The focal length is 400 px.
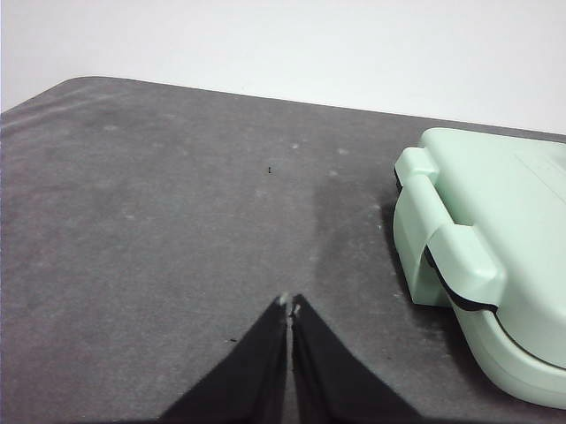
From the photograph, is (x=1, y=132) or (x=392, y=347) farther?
(x=1, y=132)

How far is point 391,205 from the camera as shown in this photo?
42.0 cm

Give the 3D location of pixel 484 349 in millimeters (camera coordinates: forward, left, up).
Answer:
(221, -106, -75)

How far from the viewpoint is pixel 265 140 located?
0.531 m

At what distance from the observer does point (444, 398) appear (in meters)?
0.235

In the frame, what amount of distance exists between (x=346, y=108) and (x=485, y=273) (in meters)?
0.521

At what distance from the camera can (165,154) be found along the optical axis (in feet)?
1.524

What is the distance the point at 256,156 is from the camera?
48.8cm

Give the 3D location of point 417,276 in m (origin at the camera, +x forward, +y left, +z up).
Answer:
(0.280, -0.089, -0.045)

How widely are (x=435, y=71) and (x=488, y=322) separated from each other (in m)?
0.561

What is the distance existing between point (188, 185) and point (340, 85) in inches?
15.26

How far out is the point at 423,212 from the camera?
0.926ft

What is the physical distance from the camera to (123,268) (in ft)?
0.975

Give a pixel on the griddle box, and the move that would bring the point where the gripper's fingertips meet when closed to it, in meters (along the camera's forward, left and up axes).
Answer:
[494, 238], offset (0.109, -0.117, 0.014)

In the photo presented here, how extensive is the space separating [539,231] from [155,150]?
0.393 m

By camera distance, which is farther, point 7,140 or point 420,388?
point 7,140

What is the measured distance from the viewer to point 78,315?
256 millimetres

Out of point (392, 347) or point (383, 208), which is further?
point (383, 208)
